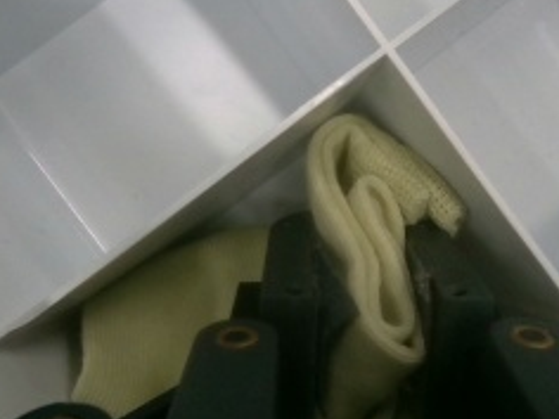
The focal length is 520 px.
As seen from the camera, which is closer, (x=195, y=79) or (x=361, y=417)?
(x=361, y=417)

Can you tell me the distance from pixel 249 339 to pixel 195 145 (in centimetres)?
7.6

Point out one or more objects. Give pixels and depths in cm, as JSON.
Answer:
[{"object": "folded cream cloth", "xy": [373, 230], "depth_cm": 8.8}]

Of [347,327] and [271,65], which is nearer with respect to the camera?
[347,327]

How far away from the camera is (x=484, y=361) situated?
6.9cm

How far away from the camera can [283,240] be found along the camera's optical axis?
9.1 cm

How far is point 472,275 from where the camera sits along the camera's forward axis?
0.257 feet

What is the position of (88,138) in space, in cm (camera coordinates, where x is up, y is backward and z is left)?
(1.8, -13.6, 4.9)

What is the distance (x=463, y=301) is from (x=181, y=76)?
0.312ft

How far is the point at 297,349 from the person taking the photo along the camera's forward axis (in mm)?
74

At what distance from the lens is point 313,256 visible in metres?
0.09

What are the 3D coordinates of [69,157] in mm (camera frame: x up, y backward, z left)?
(13, -136, 54)

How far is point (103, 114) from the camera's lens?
136mm

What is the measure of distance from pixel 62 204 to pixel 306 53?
72 mm

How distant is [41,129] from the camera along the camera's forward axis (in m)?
0.14

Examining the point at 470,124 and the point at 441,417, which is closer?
the point at 441,417

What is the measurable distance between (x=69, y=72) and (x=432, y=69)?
9.5 centimetres

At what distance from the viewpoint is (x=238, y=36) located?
136 millimetres
